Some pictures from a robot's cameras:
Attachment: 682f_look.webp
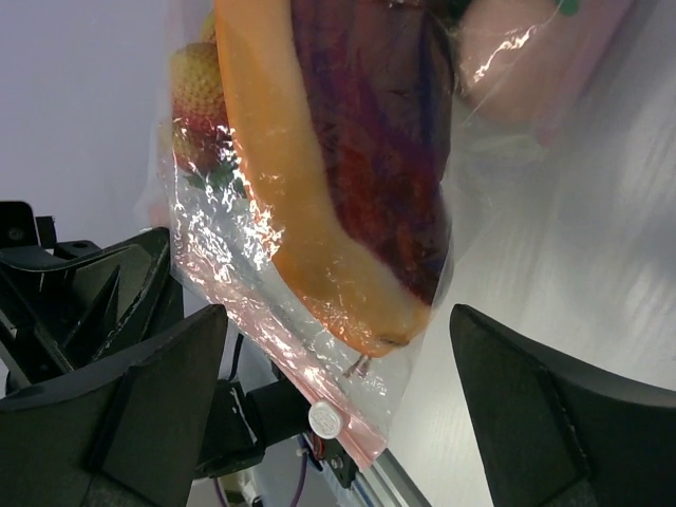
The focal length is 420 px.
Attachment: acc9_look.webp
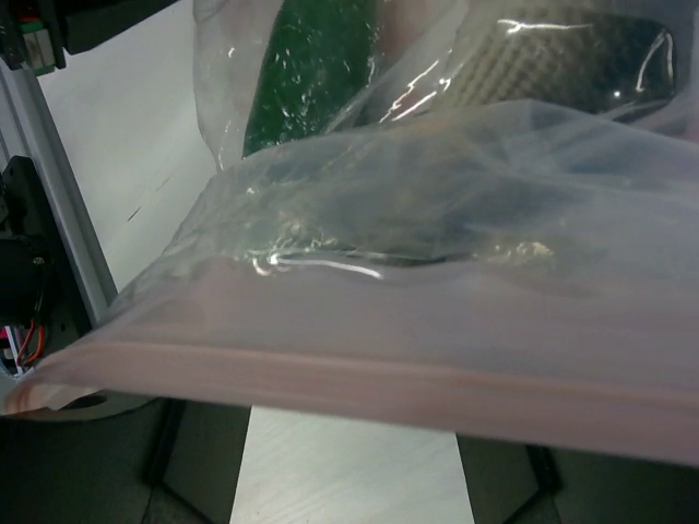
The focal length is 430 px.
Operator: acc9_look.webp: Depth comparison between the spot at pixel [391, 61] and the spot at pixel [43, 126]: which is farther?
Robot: the spot at pixel [43, 126]
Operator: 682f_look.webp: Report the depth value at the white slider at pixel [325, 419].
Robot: roughly 17.0 centimeters
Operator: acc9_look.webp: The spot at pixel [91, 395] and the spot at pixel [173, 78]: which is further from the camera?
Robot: the spot at pixel [173, 78]
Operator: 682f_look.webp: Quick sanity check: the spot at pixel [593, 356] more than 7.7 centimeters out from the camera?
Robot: yes
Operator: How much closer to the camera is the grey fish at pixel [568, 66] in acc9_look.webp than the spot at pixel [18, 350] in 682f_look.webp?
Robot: 6.3 centimeters
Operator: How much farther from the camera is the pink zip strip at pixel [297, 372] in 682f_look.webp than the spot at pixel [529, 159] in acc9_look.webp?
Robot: 2.2 centimeters
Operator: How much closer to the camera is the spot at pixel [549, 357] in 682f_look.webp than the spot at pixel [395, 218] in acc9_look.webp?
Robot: 6.6 centimeters
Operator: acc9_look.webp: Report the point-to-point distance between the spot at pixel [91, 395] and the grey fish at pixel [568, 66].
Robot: roughly 16.3 centimeters
